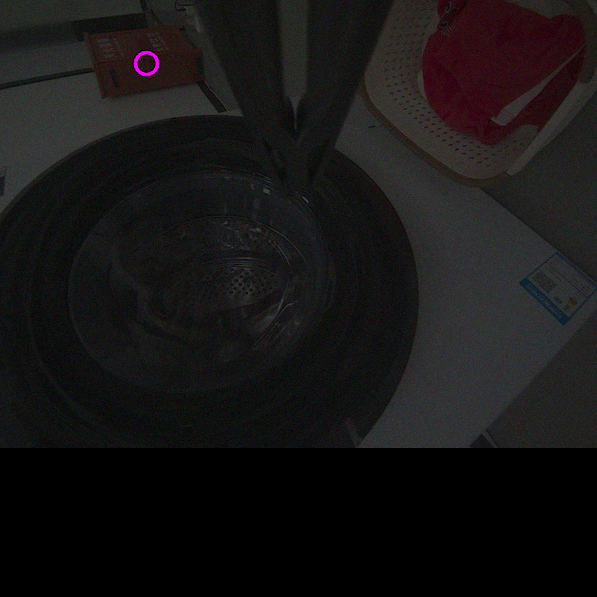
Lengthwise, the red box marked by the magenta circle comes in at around 0.42 metres.
